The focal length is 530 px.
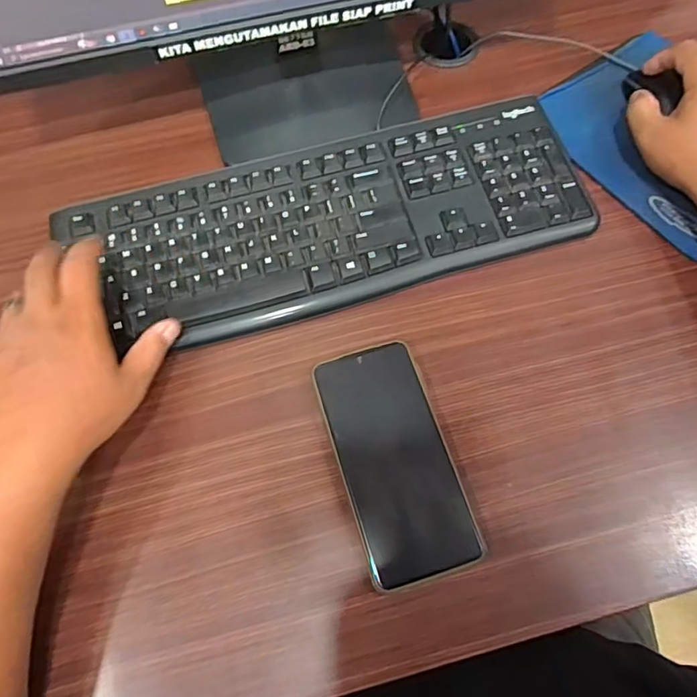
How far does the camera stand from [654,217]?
0.45 meters

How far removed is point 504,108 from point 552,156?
6.7 centimetres

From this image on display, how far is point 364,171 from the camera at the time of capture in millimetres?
450

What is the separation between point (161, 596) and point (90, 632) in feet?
0.17

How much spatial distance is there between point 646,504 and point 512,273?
19.3cm

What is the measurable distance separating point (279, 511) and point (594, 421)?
0.24 metres

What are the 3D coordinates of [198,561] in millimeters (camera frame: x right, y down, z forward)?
(-102, 146, 360)

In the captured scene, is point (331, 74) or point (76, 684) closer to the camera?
point (76, 684)

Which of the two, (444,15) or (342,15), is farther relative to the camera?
(444,15)

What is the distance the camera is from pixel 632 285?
423 mm

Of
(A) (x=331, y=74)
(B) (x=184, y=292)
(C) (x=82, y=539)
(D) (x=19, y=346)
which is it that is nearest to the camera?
(D) (x=19, y=346)

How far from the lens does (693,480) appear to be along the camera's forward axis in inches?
14.60

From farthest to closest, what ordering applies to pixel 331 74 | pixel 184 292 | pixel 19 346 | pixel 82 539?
pixel 331 74, pixel 184 292, pixel 82 539, pixel 19 346

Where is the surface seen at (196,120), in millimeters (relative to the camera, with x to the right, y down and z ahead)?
(-145, -218, 502)

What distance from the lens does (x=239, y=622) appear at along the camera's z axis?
0.35m

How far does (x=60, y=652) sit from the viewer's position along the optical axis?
0.34 m

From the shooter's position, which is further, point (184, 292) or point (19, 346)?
point (184, 292)

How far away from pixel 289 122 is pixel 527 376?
1.027 feet

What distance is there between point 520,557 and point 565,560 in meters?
0.03

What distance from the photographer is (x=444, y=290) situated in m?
0.42

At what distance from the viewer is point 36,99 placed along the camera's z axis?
513 millimetres

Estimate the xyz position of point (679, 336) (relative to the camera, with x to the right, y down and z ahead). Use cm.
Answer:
(25.6, -1.0, 40.7)

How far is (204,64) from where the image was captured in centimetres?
51.0
